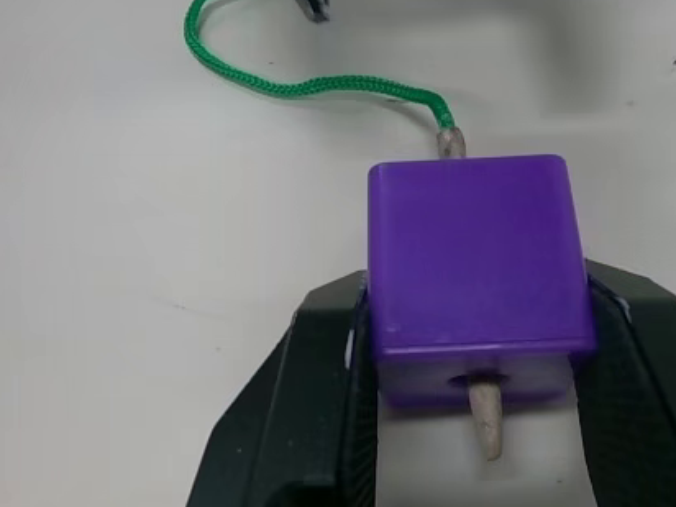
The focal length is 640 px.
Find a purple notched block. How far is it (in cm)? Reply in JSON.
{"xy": [476, 256], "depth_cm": 8.5}
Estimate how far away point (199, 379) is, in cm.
10.7
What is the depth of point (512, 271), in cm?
8.3
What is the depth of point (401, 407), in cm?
10.1
